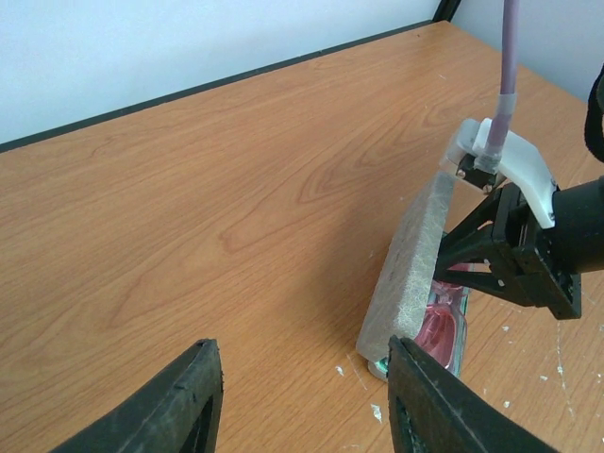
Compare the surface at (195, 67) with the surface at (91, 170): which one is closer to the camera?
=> the surface at (91, 170)
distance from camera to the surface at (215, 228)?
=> 33.3 centimeters
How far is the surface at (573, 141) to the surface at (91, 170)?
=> 65.0 centimeters
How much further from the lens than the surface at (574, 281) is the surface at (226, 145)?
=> 15.8 centimeters
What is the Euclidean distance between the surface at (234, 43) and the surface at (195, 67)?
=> 6.2 centimeters
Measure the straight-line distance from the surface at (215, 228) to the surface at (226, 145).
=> 11.2 centimeters
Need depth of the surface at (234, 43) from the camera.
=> 48.1 centimeters
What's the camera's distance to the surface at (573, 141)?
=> 55.3 centimeters
